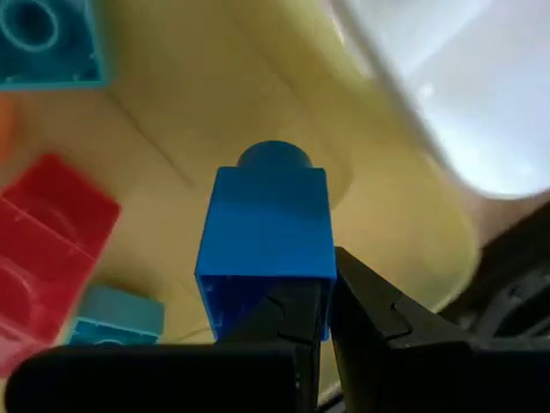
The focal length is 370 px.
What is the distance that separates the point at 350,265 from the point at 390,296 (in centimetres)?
1.9

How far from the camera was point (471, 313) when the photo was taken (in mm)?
179

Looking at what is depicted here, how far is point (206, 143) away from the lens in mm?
144

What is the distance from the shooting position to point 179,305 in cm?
17.3

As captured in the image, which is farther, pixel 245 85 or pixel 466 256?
pixel 466 256

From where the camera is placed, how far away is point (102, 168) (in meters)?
0.14

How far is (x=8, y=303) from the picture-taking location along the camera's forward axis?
9.2 cm

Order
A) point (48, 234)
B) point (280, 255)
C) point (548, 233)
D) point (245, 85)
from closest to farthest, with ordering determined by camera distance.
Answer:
point (280, 255), point (48, 234), point (245, 85), point (548, 233)

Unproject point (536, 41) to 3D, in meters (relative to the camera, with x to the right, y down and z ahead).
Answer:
(0.081, -0.051, 0.109)

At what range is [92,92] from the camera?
128 mm

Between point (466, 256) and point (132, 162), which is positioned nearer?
point (132, 162)

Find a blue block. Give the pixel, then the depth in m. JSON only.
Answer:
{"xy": [268, 233], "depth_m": 0.091}

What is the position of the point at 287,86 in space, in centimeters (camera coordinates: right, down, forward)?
(0.5, -4.4, 13.8)

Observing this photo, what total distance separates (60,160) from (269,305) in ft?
0.34

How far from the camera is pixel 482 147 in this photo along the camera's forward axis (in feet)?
0.29

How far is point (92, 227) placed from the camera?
0.415ft

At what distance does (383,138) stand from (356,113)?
0.02 metres
